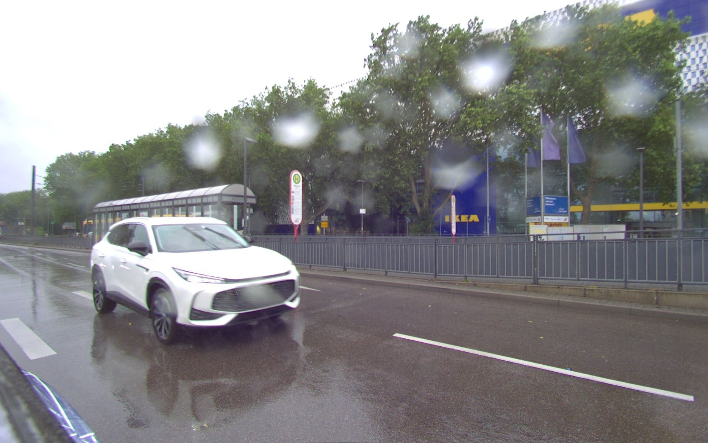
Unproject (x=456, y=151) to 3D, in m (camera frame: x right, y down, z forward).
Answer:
(10.04, -6.20, 34.18)

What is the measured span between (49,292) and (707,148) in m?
36.4

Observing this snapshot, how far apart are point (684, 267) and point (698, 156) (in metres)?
27.9

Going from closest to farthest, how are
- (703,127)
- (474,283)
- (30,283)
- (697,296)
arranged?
(697,296), (474,283), (30,283), (703,127)

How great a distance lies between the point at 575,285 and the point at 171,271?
22.3 ft

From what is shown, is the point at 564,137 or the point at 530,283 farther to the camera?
the point at 564,137

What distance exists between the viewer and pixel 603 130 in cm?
2973

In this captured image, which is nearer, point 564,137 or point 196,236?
point 196,236

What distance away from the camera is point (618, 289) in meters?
6.23

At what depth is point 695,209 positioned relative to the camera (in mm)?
42478

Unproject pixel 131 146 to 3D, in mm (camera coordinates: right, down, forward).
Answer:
(-38967, -12792, 66066)

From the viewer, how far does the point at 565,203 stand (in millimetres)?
30255

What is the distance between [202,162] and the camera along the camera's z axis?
45.7 metres

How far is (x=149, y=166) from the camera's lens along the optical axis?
193ft

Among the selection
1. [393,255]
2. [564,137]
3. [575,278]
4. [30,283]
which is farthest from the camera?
[564,137]

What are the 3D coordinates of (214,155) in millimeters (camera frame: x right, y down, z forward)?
(-14253, -6688, 39222)

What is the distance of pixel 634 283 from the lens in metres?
6.32

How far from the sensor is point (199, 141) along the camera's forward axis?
4616cm

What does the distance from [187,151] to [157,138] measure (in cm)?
1472

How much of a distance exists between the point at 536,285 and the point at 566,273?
0.56 meters

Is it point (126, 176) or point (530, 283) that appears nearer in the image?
point (530, 283)

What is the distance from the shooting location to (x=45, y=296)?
27.0ft

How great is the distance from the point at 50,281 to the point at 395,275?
10153 millimetres
